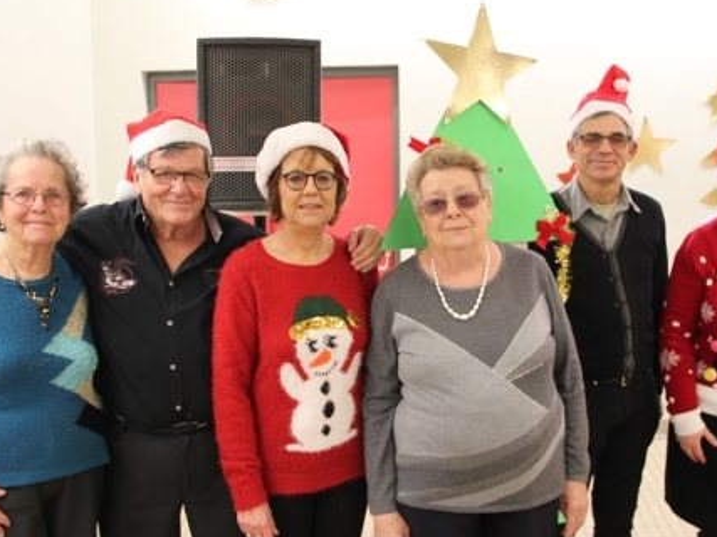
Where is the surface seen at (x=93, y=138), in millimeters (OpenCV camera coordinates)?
(-1547, -760, 3847)

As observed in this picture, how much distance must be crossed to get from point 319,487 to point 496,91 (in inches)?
45.3

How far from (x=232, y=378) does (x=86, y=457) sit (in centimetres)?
39

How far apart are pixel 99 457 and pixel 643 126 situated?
3208 millimetres

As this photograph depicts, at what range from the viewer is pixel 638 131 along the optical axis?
3.58 m

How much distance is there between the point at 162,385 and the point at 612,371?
1.15 meters

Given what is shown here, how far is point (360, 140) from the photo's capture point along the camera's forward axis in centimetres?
372

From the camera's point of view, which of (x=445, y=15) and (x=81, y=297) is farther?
(x=445, y=15)

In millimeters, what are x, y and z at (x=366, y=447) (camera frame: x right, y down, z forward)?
(18, 381, 1396)

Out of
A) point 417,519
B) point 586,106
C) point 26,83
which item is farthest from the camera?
point 26,83

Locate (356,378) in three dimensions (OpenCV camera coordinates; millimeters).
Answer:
(-3, 238, 1417)

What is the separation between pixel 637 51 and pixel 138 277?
122 inches

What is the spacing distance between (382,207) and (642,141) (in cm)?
148

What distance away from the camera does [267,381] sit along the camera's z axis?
1.37 meters

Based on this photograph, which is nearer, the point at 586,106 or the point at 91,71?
the point at 586,106

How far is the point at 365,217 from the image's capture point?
3.80 meters

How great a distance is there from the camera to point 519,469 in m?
1.32

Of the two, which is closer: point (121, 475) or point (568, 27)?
point (121, 475)

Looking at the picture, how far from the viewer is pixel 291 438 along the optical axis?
4.53ft

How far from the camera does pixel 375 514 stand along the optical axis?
1.38m

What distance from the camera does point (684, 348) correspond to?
1.74 m

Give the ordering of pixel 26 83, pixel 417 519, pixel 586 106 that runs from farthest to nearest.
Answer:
pixel 26 83 → pixel 586 106 → pixel 417 519

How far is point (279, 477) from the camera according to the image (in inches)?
54.5
